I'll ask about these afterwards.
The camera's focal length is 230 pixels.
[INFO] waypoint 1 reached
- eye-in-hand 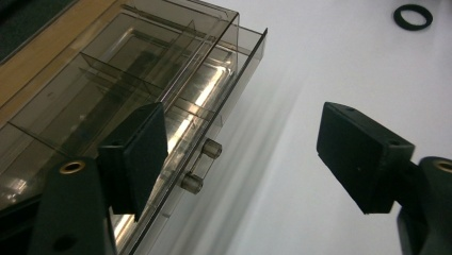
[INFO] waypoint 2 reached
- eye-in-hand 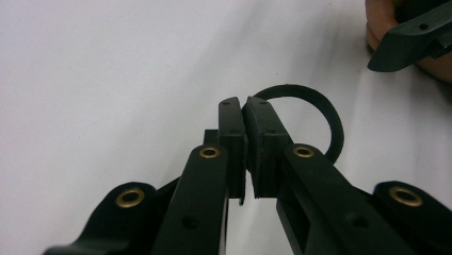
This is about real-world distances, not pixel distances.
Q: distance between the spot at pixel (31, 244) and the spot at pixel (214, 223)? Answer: 15.6cm
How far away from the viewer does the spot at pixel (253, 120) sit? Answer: 9.5cm
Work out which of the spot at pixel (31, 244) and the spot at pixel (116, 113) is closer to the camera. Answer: the spot at pixel (31, 244)
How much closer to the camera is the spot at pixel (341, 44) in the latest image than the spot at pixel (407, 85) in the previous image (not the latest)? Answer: 5.3cm
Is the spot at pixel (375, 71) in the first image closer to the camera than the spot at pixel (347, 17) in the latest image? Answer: no
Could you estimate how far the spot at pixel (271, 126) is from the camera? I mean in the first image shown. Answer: 25.7cm
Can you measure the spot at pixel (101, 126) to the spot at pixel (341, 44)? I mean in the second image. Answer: 22.8cm
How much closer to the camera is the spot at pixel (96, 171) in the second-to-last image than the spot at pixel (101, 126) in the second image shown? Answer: 11.0cm
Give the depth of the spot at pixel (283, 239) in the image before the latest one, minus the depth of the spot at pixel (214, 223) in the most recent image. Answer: 15.6cm
